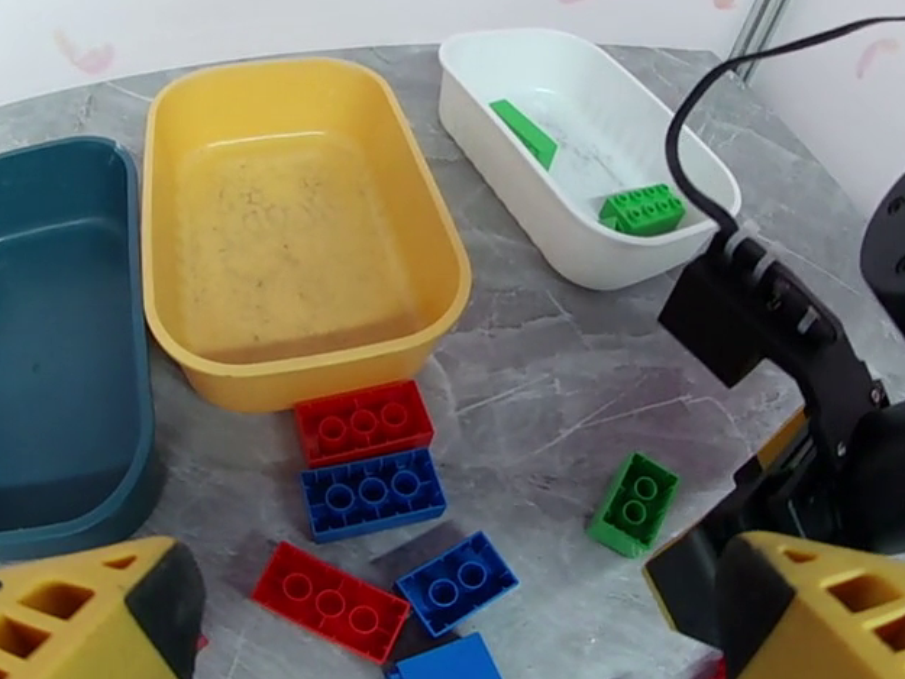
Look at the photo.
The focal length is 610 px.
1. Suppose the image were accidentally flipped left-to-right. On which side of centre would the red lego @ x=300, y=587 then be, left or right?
right
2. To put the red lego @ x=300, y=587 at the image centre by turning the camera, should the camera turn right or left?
left
